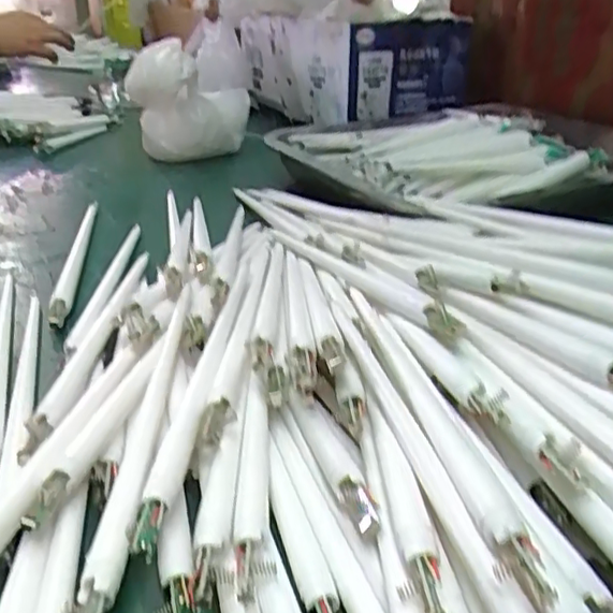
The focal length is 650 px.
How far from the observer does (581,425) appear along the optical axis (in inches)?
8.68

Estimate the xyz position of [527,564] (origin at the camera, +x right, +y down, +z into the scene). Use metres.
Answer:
(0.059, 0.069, 0.174)

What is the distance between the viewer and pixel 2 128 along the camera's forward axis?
698 millimetres

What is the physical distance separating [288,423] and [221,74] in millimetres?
704

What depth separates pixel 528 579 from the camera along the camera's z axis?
0.561 ft

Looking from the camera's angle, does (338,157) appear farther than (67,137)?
No

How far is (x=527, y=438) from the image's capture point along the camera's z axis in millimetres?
223

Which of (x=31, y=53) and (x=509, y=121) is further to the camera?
(x=31, y=53)

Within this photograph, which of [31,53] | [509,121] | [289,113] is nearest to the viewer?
[509,121]

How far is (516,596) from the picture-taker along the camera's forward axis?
0.172 metres

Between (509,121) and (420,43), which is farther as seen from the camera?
(420,43)

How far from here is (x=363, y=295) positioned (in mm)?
339

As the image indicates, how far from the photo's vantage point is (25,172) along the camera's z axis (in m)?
0.620

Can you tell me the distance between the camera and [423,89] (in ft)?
2.420

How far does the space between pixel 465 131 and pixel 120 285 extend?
32.5 centimetres

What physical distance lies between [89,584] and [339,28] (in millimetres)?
618

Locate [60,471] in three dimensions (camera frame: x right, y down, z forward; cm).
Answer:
(-8.7, 5.8, 23.0)

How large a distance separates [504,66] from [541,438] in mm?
723

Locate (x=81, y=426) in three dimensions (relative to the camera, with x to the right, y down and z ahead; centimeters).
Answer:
(-8.7, 4.6, 25.2)

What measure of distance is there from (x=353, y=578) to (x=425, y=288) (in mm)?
159

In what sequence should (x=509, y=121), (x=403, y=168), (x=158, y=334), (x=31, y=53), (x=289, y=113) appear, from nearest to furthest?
(x=158, y=334)
(x=403, y=168)
(x=509, y=121)
(x=289, y=113)
(x=31, y=53)

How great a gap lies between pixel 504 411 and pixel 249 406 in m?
0.100

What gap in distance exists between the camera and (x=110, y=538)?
0.208m
